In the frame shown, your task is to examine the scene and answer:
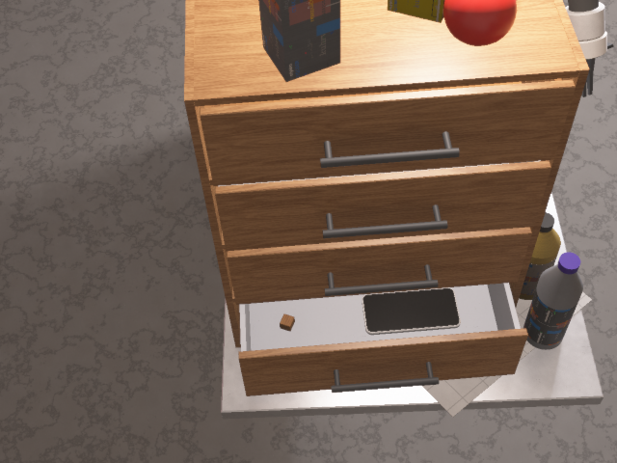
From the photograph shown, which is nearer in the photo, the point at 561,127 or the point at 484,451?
the point at 561,127

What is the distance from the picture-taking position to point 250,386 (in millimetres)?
1302

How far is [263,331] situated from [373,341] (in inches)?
9.02

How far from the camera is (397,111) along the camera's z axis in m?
0.965

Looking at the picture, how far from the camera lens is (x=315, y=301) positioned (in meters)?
1.427

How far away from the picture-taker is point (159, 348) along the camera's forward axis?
2420 mm

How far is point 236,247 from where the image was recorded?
1152mm

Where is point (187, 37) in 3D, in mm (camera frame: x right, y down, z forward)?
(-142, -228, 1006)

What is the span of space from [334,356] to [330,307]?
18.2 centimetres

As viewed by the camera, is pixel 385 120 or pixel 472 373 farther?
pixel 472 373

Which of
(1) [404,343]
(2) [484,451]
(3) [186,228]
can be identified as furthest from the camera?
(3) [186,228]

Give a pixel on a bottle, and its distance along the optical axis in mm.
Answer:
(554, 303), 1265 mm

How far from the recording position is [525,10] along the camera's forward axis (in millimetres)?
1015

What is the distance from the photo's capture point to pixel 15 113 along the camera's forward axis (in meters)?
2.994

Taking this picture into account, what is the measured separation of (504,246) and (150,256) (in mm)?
1604

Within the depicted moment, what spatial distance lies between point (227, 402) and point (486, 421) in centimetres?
112.0

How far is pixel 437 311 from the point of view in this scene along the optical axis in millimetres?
1398

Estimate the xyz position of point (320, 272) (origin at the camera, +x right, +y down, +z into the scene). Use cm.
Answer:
(1.7, 5.8, 121.5)
